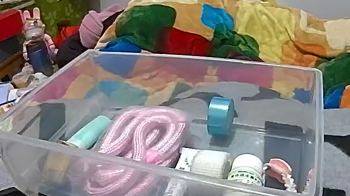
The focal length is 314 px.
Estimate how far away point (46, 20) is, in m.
1.478
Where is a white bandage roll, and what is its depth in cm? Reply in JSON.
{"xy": [211, 163], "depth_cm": 22.9}
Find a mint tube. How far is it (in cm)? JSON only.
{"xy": [88, 131], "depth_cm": 30.9}
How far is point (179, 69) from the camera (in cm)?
31.0
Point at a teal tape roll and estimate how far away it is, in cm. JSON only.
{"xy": [220, 111], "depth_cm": 28.8}
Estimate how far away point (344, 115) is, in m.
0.499
